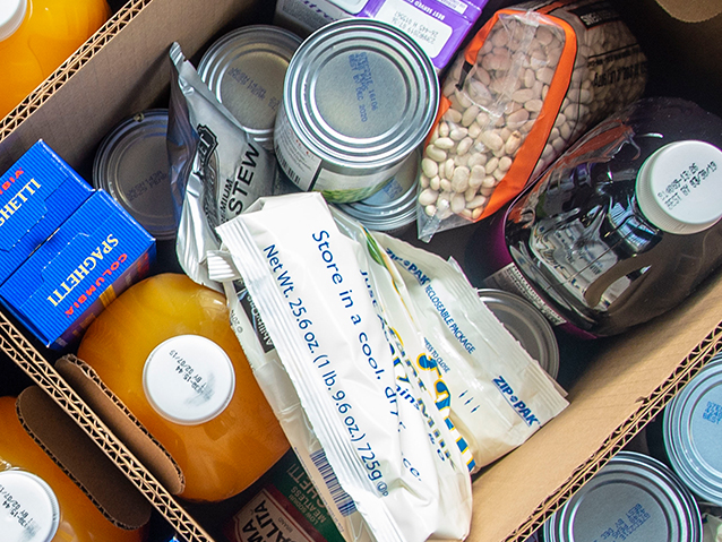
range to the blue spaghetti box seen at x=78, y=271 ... 41 cm
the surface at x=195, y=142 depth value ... 43 cm
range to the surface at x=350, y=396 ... 40 cm
